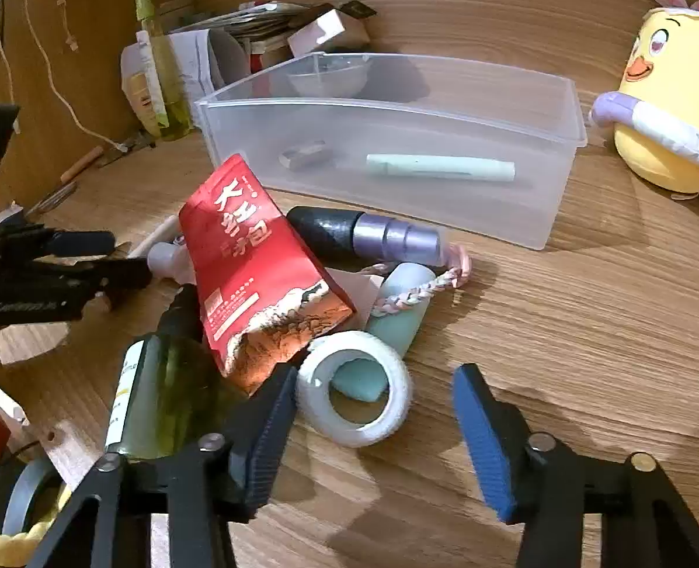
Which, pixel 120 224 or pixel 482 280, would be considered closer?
pixel 482 280

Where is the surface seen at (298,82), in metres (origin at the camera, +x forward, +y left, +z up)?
(0.315, 0.053, 0.199)

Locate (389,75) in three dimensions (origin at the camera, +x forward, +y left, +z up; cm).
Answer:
(30.4, -3.6, 20.1)

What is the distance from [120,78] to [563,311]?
0.638m

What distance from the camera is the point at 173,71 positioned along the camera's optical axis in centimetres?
36.1

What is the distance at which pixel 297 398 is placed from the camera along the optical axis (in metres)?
0.111

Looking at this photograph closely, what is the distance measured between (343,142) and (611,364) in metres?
0.191

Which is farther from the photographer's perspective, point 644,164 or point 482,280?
point 644,164

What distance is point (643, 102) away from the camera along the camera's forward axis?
0.567ft

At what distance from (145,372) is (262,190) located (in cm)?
10.6

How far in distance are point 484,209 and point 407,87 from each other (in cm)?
18.6

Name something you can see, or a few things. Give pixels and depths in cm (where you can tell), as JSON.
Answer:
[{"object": "white tape roll", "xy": [354, 390], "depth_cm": 13.6}, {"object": "pink braided cord", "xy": [420, 290]}, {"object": "yellow chick plush", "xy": [682, 117]}, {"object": "pale teal tube", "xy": [400, 317], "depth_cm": 15.2}, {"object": "green glass bottle", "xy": [164, 397]}, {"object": "small beige block", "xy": [303, 152], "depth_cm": 22.8}]

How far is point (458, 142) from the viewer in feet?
0.558

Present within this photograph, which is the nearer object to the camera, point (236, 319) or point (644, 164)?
point (236, 319)

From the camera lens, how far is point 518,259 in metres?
0.189

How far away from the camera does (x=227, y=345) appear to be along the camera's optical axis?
0.132m

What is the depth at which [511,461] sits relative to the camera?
6.6cm

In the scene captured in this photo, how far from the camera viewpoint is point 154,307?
19.5 centimetres
